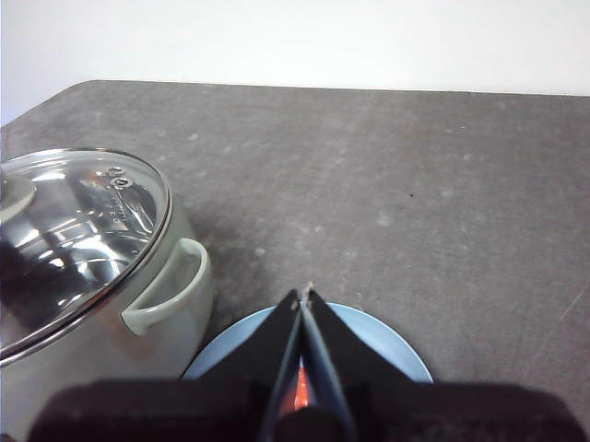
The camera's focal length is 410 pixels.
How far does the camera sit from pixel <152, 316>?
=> about 263 mm
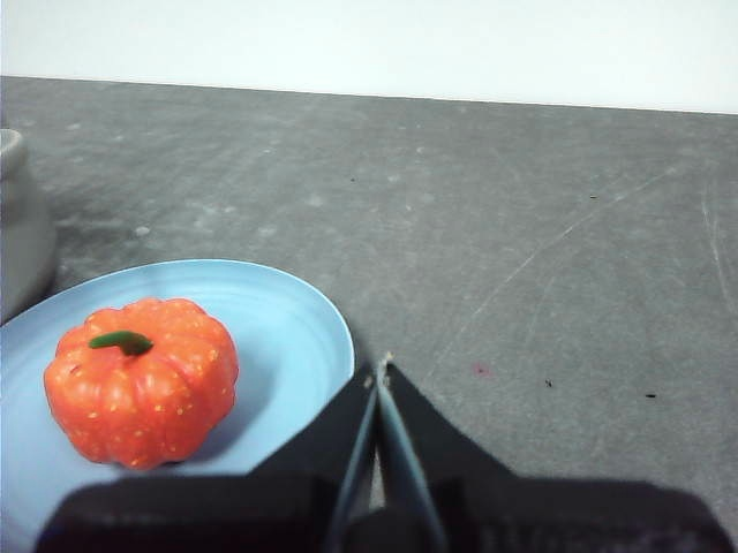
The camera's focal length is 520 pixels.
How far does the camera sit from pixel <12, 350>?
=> about 286 mm
